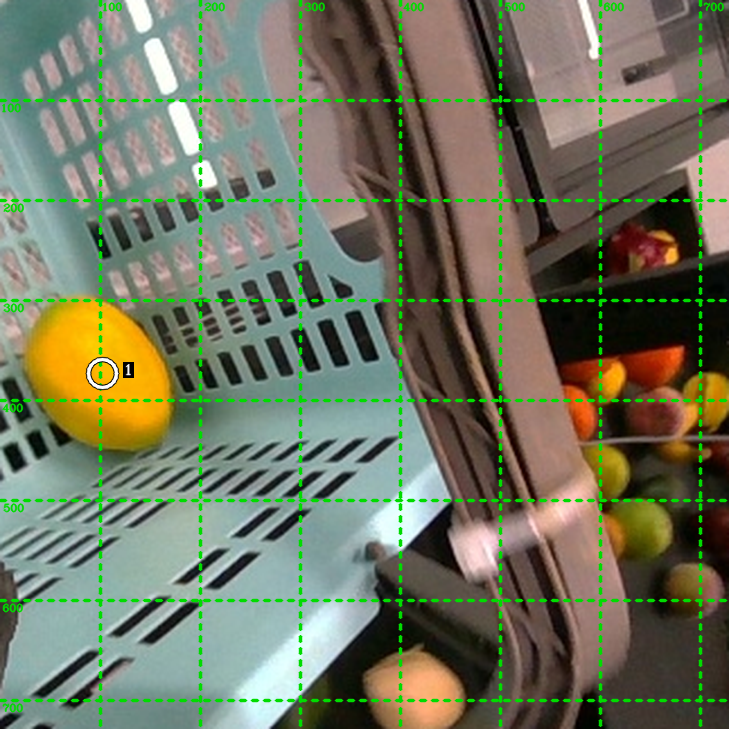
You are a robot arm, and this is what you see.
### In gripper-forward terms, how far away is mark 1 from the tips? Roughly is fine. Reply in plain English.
That'd be 27cm.

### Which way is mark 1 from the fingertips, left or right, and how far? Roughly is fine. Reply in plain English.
Maybe 9cm left.

